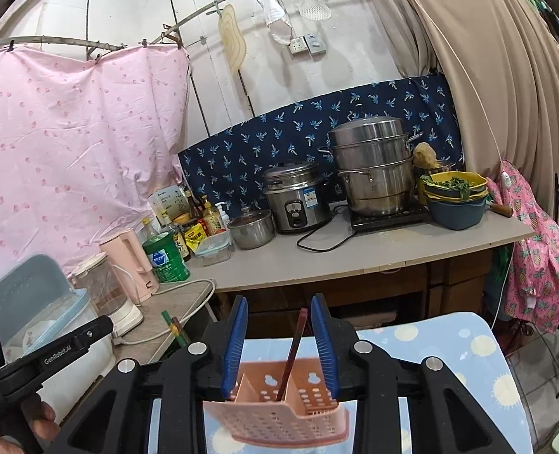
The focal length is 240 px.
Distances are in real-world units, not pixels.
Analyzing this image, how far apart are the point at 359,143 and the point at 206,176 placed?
2.839 ft

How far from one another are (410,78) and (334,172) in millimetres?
608

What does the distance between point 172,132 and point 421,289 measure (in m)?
1.35

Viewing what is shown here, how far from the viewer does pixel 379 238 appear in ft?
2.37

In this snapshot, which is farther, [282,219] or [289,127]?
[289,127]

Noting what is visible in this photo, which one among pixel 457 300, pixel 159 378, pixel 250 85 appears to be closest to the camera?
pixel 159 378

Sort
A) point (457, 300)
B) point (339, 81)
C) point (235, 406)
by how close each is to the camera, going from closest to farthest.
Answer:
point (235, 406)
point (457, 300)
point (339, 81)

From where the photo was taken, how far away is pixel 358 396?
61mm

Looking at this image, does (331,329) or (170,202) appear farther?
(170,202)

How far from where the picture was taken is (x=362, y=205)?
31.02 inches

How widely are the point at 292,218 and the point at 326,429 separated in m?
0.75

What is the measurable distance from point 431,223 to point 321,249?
15.56 inches

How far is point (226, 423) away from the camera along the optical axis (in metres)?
0.24

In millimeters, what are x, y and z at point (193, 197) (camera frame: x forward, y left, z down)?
(1228, 459, -163)

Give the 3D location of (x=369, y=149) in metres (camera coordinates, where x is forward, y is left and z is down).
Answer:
(0.688, -0.278, -0.245)

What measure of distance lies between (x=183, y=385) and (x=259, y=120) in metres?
1.16

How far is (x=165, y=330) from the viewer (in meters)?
0.50

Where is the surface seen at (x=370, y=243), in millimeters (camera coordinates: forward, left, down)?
(706, -279, 49)

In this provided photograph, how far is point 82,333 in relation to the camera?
134 millimetres

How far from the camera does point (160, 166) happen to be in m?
1.10

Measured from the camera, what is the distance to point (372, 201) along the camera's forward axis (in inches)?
29.73

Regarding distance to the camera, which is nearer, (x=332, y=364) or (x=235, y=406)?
(x=332, y=364)

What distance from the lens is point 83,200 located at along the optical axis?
2.110 feet
